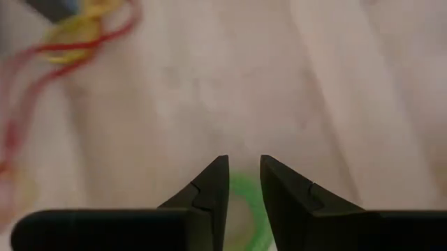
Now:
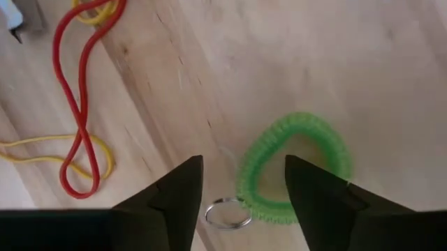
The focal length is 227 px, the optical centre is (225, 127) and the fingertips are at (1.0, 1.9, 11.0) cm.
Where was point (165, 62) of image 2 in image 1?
[120, 111]
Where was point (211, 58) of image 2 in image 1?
[162, 116]
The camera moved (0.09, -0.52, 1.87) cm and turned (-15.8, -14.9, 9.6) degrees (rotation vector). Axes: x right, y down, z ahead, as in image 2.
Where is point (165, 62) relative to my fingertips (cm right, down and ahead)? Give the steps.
In image 1: (120, 111)
Lens distortion: small, but there's too little parallax to triangulate reliably
Estimated depth: about 11.5 cm
Right of the camera = (x - centre x) * depth / focal length = (165 - 225) * 11.5 / 227 = -3.0 cm
Down from the camera = (y - centre y) * depth / focal length = (62 - 127) * 11.5 / 227 = -3.3 cm
From the fingertips = (right, down, depth) - fingertips = (-3.0, -3.3, 11.5) - (1.0, 1.9, 11.0) = (-4.0, -5.2, 0.5) cm
Between the fingers? no
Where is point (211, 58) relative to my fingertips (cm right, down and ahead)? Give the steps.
In image 1: (162, 116)
Lens distortion: small
Corrected for the turn = (162, 116) rotated by (15.8, 14.9, -9.6) degrees = (215, 58)
Parallax in x = 215 - 211 = 4 px, too small to triangulate
Estimated depth: about 11.1 cm
Right of the camera = (x - centre x) * depth / focal length = (211 - 225) * 11.1 / 227 = -0.7 cm
Down from the camera = (y - centre y) * depth / focal length = (58 - 127) * 11.1 / 227 = -3.4 cm
From the fingertips = (right, down, depth) - fingertips = (-0.7, -3.4, 11.1) - (1.0, 1.9, 11.0) = (-1.7, -5.3, 0.1) cm
Between the fingers? no
